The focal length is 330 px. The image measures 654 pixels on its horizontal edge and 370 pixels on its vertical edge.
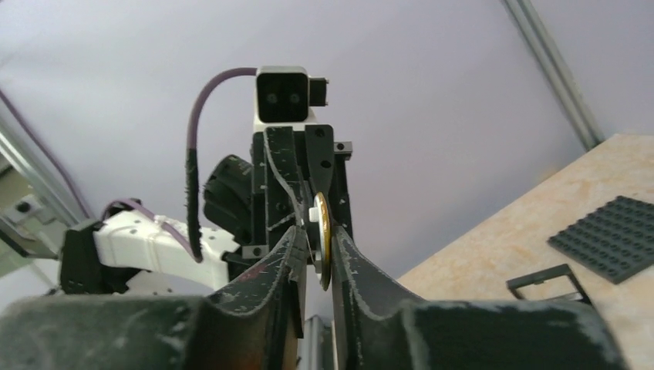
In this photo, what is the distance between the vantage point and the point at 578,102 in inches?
27.11

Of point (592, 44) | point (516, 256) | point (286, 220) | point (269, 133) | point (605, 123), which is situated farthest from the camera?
point (605, 123)

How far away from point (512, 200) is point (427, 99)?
0.30 m

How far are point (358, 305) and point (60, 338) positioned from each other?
47 millimetres

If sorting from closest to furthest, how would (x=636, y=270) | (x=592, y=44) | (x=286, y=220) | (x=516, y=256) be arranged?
(x=286, y=220)
(x=636, y=270)
(x=516, y=256)
(x=592, y=44)

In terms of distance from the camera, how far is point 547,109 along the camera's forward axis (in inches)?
28.10

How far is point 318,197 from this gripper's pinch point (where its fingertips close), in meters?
0.02

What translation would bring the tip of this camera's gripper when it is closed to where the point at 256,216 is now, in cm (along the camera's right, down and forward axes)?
(-4.8, 0.1, 9.7)

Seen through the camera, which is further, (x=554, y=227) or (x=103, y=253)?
(x=554, y=227)

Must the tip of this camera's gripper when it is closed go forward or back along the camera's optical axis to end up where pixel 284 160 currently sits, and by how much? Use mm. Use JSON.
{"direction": "forward", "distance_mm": 76}

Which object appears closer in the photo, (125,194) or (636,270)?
(636,270)

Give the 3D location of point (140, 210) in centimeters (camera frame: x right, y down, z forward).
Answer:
(-23.8, 3.0, 42.3)

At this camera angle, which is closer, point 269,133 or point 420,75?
point 269,133

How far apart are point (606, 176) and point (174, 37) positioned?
849 mm

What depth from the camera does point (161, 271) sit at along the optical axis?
0.39 m

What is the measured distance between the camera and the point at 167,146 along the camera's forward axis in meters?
0.71

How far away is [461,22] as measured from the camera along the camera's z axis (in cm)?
67.8

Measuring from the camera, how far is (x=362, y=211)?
747 millimetres

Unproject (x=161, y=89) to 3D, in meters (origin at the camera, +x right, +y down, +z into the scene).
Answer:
(-0.345, -0.203, 0.689)

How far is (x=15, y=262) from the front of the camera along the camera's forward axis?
3.087ft

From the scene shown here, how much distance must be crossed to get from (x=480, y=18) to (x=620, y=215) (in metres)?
0.45

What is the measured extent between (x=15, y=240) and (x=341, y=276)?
789mm

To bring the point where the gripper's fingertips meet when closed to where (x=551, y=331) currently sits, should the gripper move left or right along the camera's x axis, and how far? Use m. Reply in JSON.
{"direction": "right", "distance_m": 0.025}

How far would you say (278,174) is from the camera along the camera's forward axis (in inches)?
8.21

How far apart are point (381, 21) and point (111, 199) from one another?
69.3 centimetres

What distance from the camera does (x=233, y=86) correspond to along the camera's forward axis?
689mm

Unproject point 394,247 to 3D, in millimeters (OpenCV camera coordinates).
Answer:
(154, 139, 764)
